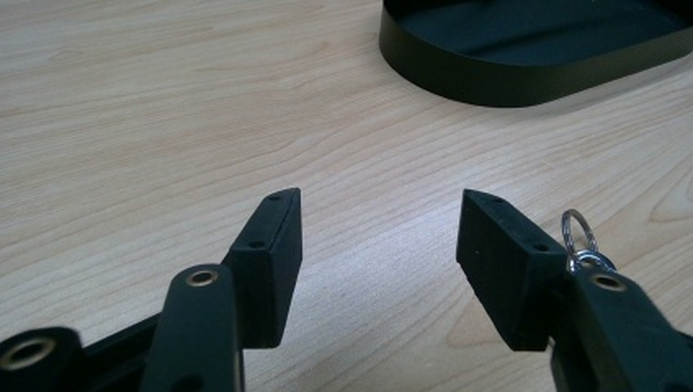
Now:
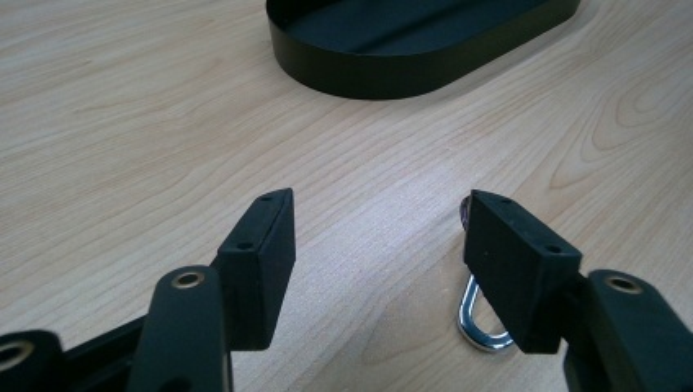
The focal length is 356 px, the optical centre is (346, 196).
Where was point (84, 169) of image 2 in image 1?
[202, 120]
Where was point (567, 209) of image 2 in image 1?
[667, 245]
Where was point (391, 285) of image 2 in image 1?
hidden
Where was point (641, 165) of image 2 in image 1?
out of view
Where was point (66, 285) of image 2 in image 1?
[182, 217]
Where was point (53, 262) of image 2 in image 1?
[172, 195]
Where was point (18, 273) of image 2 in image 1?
[144, 199]
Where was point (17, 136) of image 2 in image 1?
[148, 82]
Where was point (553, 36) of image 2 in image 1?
[665, 71]
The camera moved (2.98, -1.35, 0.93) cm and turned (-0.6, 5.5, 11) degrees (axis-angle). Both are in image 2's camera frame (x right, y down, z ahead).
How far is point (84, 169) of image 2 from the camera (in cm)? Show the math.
Match in image 1: (202, 120)
Lens distortion: small
With the camera's turn undone = (202, 120) rotated by (0.6, -5.5, -11) degrees = (147, 146)
Disparity in x = 147 - 84 = 63 px
Pixels from centre = 147 - 346 = -199 px
Depth = (focal length * move right - pixels from centre * move ahead) / disparity = (356 * 2.98 - (-199) * 0.93) / 63 = (1060.88 - (-185.07)) / 63 = 1245.95 / 63 = 19.8 cm
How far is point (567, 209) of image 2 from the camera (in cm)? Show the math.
Match in image 1: (667, 245)
Lens distortion: small
With the camera's turn undone = (667, 245) rotated by (0.6, -5.5, -11) degrees = (613, 183)
Disparity in x = 613 - 567 = 46 px
Pixels from centre = 613 - 346 = 267 px
Depth = (focal length * move right - pixels from centre * move ahead) / disparity = (356 * 2.98 - 267 * 0.93) / 46 = (1060.88 - 248.31) / 46 = 812.57 / 46 = 17.7 cm
